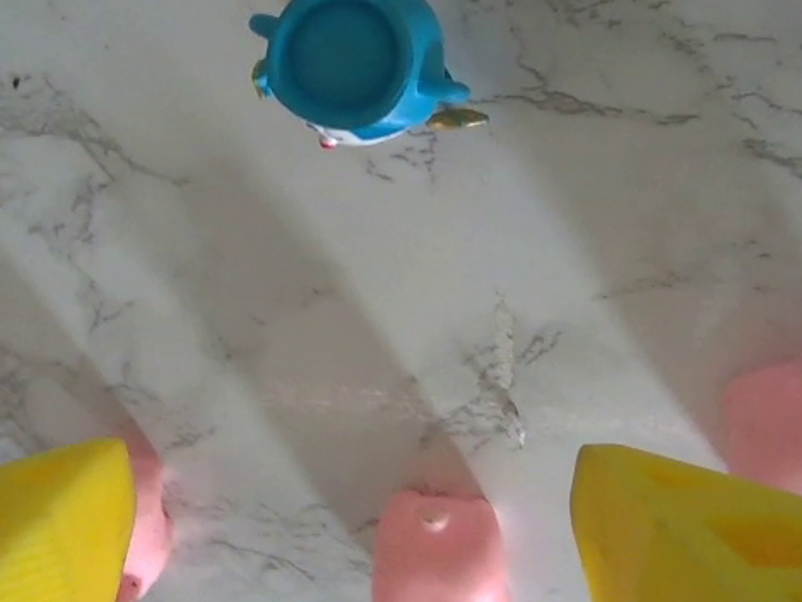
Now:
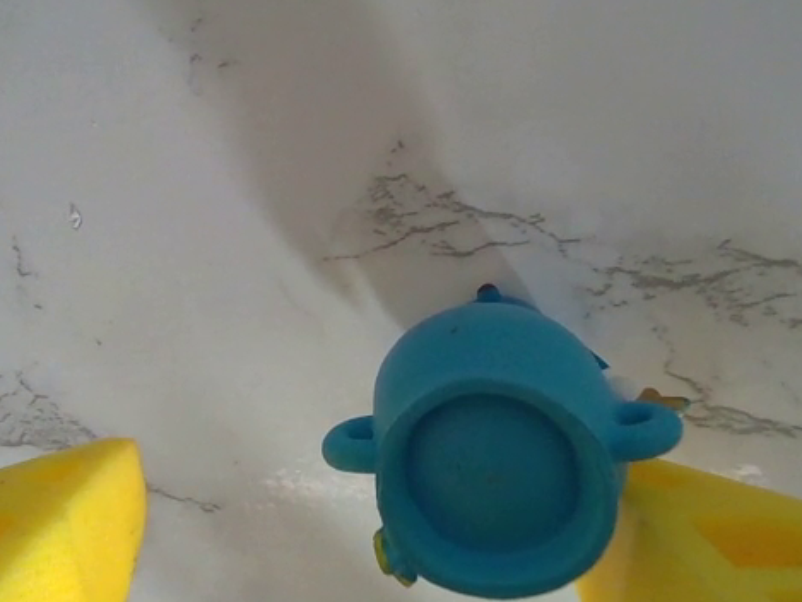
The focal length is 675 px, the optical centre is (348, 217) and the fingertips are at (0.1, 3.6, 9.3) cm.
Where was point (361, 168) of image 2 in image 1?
out of view
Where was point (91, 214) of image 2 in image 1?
out of view
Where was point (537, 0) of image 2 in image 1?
out of view
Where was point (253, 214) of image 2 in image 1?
out of view
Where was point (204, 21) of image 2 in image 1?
out of view
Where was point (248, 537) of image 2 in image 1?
[208, 208]
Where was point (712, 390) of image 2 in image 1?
[550, 78]
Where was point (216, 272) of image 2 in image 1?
out of view
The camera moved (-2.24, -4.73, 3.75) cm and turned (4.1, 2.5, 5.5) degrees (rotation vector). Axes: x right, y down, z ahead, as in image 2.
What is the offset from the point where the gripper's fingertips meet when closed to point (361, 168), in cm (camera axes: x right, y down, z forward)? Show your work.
Match in image 1: out of view, so can't triangulate
Estimated depth: about 10.7 cm
Right of the camera = (x - centre x) * depth / focal length = (361 - 348) * 10.7 / 675 = 0.2 cm
Down from the camera = (y - centre y) * depth / focal length = (168 - 217) * 10.7 / 675 = -0.8 cm
Offset = (right, down, depth) - fingertips = (0.2, -0.8, 10.7) - (0.1, 3.6, 9.3) = (0.1, -4.4, 1.4) cm
Is that point where the fingertips would close? no
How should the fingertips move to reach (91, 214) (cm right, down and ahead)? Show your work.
Match in image 1: out of view, so can't triangulate
Estimated depth: about 12.1 cm
Right of the camera = (x - centre x) * depth / focal length = (91 - 348) * 12.1 / 675 = -4.6 cm
Down from the camera = (y - centre y) * depth / focal length = (214 - 217) * 12.1 / 675 = -0.1 cm
Offset = (right, down, depth) - fingertips = (-4.6, -0.1, 12.1) - (0.1, 3.6, 9.3) = (-4.7, -3.7, 2.8) cm
Is that point where the fingertips would close? no
